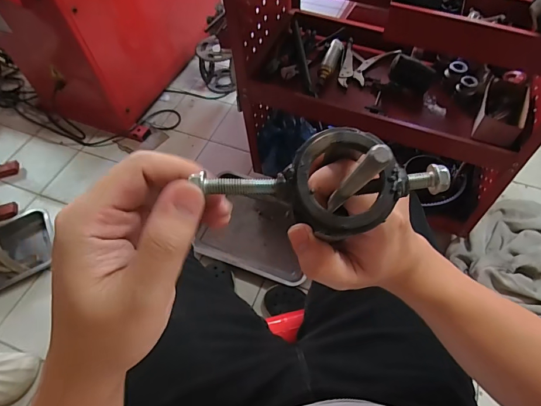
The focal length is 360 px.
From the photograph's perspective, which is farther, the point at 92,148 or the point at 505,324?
the point at 92,148

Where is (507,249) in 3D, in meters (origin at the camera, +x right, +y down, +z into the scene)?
(0.664, 0.130, 0.948)

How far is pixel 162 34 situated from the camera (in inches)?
54.68

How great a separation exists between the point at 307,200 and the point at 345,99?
0.753 meters

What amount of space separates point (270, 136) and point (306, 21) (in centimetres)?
32.4

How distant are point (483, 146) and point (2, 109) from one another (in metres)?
1.562

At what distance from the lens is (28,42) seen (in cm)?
108.4

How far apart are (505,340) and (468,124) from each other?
693mm

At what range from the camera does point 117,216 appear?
171mm

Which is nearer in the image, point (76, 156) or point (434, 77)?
point (434, 77)

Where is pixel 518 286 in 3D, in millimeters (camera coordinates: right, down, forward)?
(605, 205, 825)

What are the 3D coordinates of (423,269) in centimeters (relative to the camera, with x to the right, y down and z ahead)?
(11.1, 4.8, 25.2)

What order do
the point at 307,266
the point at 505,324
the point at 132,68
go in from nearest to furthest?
the point at 307,266 → the point at 505,324 → the point at 132,68

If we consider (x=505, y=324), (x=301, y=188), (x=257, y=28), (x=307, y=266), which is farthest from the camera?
(x=257, y=28)

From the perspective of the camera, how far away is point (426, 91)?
0.836 metres

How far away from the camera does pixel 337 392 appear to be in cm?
37.3

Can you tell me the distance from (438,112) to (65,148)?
3.947 ft

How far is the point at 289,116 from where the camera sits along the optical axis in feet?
3.514

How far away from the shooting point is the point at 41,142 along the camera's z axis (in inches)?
51.28

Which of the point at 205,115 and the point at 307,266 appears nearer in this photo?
the point at 307,266

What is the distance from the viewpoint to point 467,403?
1.249 feet

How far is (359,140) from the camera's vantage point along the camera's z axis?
162mm

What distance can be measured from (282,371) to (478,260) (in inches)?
28.95
